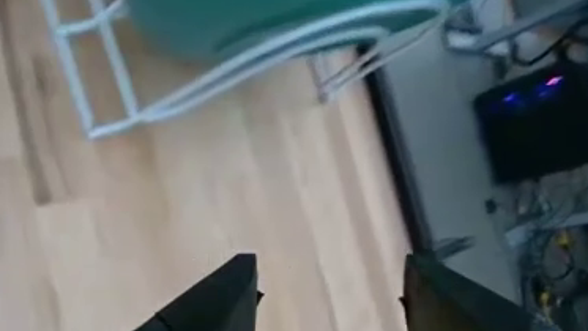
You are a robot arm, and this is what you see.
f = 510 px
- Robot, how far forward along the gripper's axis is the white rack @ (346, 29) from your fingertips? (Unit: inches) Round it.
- 8 inches
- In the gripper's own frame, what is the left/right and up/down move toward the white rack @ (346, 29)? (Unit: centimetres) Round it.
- 2 centimetres right, 4 centimetres up
